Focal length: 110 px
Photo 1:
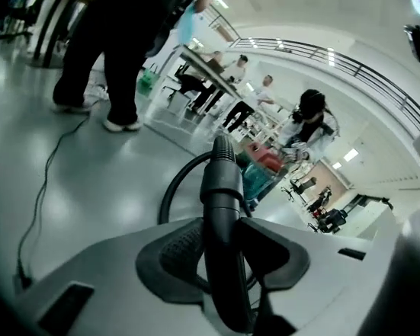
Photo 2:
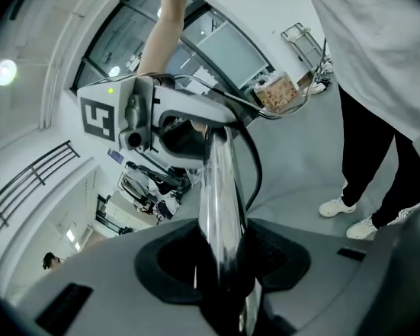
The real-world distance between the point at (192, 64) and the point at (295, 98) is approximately 2.14 m.
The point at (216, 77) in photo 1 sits 1.33 m from the camera.
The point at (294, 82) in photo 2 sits 1.56 m from the camera.
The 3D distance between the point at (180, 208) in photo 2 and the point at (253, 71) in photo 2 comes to 3.52 m.
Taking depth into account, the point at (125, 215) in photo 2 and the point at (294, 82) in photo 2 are 5.53 m apart.
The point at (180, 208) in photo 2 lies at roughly 2.65 m from the camera.
